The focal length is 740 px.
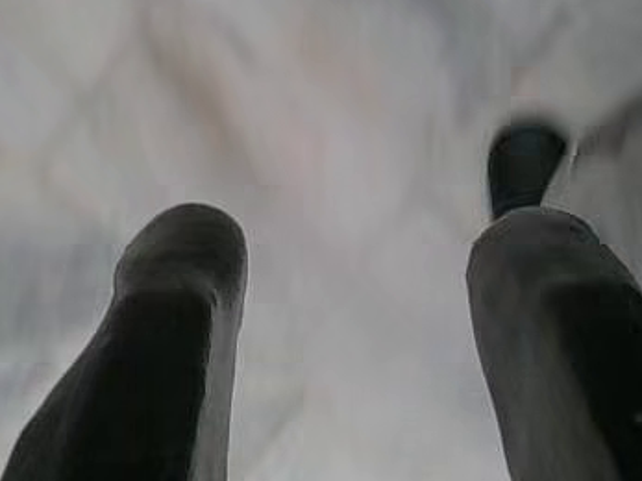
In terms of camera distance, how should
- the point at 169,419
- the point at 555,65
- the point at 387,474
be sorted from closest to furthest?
the point at 169,419 → the point at 555,65 → the point at 387,474

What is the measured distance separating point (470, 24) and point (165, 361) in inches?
21.43

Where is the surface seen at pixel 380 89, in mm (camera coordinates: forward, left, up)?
(581, -47, 120)

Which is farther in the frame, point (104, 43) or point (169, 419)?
point (104, 43)

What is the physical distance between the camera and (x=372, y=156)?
1.930 ft

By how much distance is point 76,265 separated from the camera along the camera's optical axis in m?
0.636

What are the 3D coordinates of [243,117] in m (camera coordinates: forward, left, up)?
(0.600, 0.064, 0.101)

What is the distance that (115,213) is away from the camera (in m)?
0.625

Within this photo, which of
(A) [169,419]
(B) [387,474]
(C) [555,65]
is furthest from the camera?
(B) [387,474]

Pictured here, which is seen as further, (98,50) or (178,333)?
(98,50)

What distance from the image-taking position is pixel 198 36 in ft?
1.958

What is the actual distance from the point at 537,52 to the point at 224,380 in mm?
532

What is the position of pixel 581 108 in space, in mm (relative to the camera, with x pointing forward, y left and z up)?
(557, -197, 100)

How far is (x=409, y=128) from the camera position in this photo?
58.1cm

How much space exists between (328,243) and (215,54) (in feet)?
0.590

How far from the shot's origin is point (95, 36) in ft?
1.995

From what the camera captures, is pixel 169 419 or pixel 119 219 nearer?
pixel 169 419

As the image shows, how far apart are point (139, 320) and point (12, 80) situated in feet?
2.049

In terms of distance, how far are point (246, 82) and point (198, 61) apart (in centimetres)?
4.4

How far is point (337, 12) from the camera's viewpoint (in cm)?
57.8

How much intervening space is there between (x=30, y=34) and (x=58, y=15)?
0.030 metres

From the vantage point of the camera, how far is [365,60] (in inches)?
22.82

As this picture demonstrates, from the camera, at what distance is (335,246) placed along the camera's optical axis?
1.977 ft
